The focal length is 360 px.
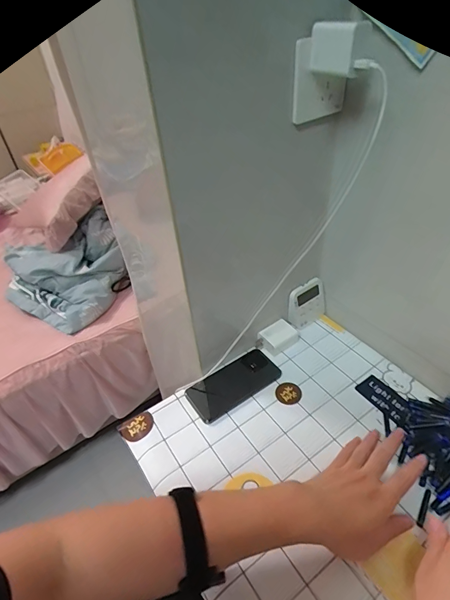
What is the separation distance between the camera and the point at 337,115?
1.575 feet

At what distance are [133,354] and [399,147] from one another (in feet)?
2.896

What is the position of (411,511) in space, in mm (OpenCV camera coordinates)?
(225, 255, 434)

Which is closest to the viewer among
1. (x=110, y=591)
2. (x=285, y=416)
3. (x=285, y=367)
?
(x=110, y=591)

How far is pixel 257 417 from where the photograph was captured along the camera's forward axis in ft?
1.782

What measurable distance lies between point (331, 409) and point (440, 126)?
395mm

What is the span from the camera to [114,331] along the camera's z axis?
3.433 ft

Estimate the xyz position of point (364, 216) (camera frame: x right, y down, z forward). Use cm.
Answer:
(20.9, -12.5, 54.0)

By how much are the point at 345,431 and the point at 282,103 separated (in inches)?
18.22

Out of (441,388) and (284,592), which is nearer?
(284,592)

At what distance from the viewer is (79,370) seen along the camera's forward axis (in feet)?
3.365

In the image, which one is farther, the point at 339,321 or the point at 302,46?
the point at 339,321

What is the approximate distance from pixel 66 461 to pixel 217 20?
138.9cm

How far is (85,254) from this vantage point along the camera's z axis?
1.163m

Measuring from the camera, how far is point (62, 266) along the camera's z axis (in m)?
1.132

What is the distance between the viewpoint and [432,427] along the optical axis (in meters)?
0.498

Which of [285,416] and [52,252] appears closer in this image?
[285,416]

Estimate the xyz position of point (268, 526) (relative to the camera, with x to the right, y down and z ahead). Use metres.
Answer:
(0.039, 0.207, 0.329)

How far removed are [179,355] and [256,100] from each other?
0.972m

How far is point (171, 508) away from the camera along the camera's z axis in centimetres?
33.9

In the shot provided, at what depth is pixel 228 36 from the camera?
0.390 meters

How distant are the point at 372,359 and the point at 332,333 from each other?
81mm

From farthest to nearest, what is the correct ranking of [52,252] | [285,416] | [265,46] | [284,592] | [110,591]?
[52,252], [285,416], [265,46], [284,592], [110,591]
